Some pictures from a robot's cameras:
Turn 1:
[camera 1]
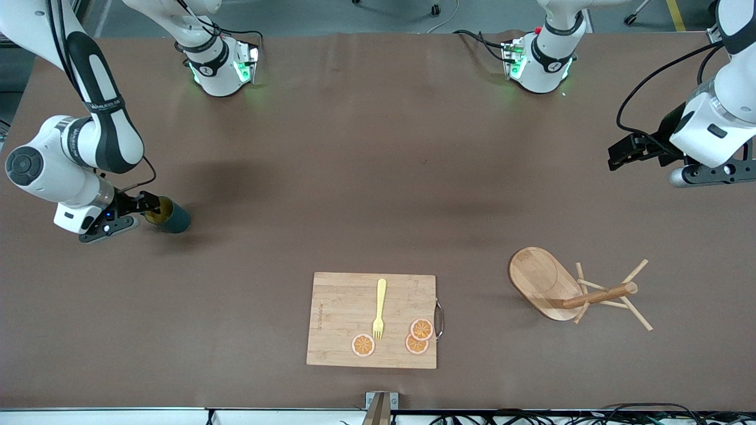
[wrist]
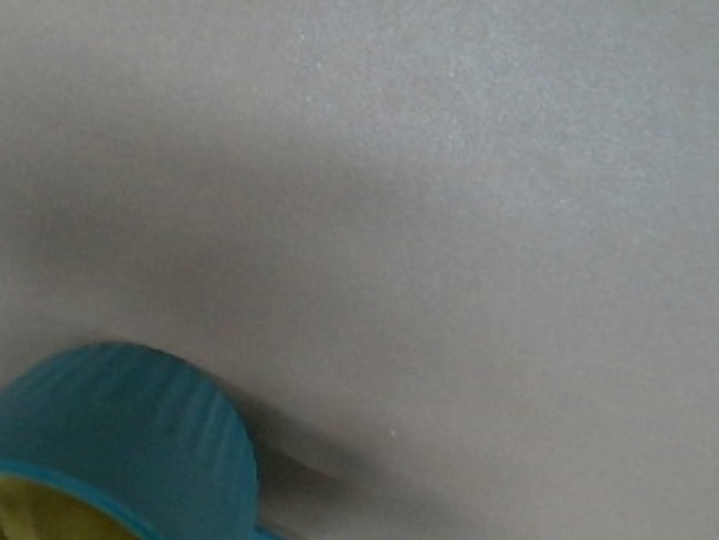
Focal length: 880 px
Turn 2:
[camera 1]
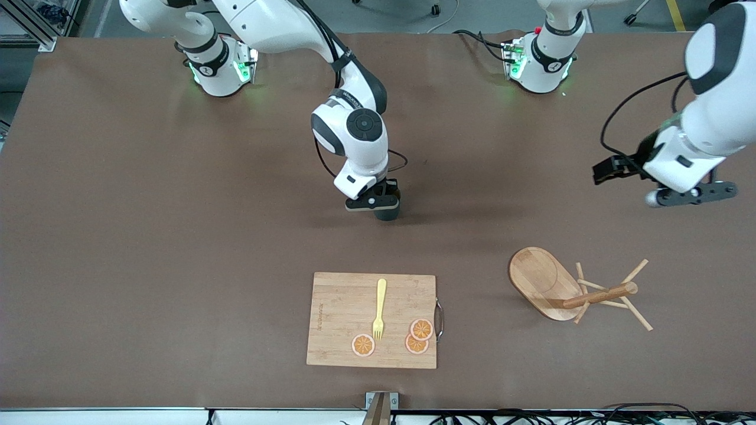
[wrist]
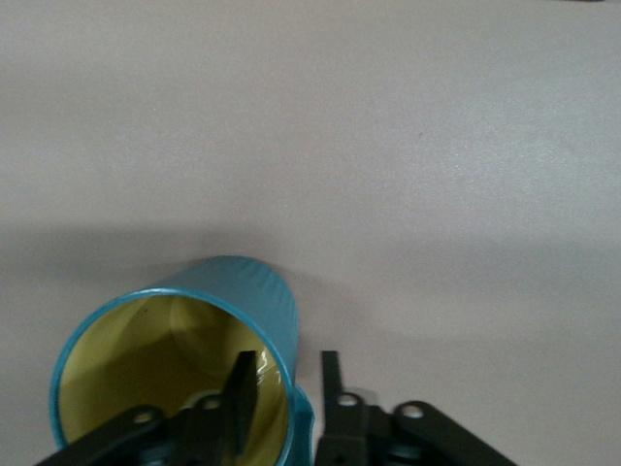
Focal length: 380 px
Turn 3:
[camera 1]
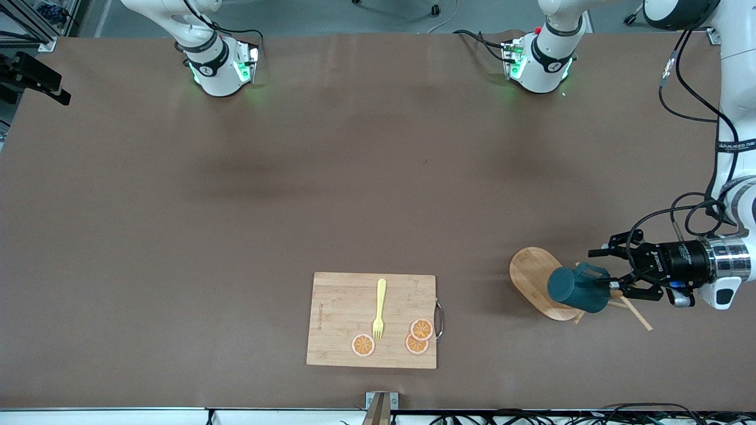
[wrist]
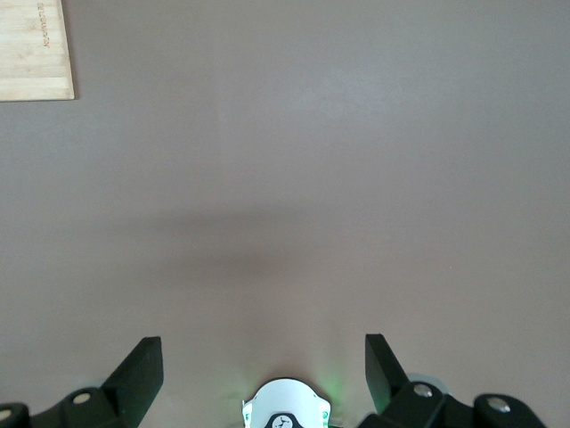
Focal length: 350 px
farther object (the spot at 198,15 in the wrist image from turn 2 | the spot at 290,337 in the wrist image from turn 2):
The spot at 198,15 in the wrist image from turn 2.
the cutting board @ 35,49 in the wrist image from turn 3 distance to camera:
23.7 inches.
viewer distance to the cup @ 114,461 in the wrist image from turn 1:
6.3 inches.
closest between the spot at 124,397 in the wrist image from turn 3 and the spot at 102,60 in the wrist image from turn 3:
The spot at 124,397 in the wrist image from turn 3.
